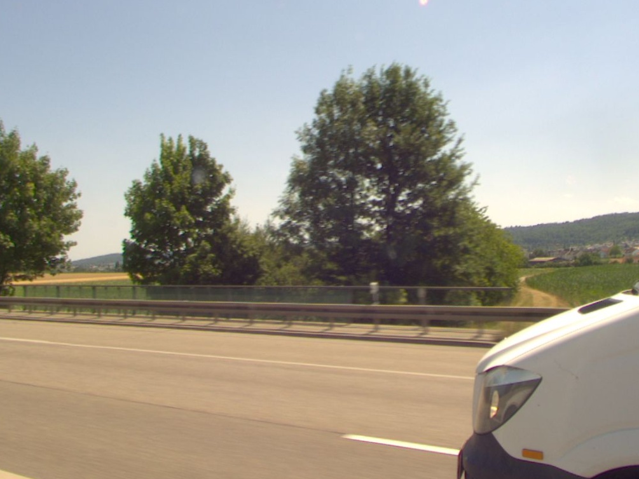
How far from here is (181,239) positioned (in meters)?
32.0

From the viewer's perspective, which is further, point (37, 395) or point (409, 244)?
point (409, 244)

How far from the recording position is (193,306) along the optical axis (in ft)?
60.3

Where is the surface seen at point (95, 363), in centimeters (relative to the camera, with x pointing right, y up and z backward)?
(-401, -214, -1117)

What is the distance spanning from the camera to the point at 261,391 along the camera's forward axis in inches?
328

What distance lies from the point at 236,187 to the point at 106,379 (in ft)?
85.6

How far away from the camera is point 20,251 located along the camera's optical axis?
32158mm

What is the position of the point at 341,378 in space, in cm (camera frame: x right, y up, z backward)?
(33, -204, -943)

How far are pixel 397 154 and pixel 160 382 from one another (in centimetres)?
1954

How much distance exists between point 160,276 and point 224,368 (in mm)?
21815

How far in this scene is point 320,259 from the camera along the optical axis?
26.8 metres

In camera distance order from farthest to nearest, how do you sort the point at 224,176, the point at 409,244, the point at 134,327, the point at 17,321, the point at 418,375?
1. the point at 224,176
2. the point at 409,244
3. the point at 17,321
4. the point at 134,327
5. the point at 418,375

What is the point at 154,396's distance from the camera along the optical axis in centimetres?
798

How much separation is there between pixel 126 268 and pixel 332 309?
828 inches

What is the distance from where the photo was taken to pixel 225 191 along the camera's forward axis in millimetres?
35021

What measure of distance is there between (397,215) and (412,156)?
2.54 metres

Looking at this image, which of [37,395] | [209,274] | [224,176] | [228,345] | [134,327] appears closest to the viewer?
[37,395]

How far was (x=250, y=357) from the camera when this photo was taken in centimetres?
1186

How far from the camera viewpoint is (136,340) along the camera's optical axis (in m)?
15.3

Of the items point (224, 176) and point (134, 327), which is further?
point (224, 176)

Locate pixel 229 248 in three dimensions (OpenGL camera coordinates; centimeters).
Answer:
(-464, -43, -3251)

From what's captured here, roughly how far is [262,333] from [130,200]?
21387 millimetres

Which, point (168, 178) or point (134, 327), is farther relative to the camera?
point (168, 178)
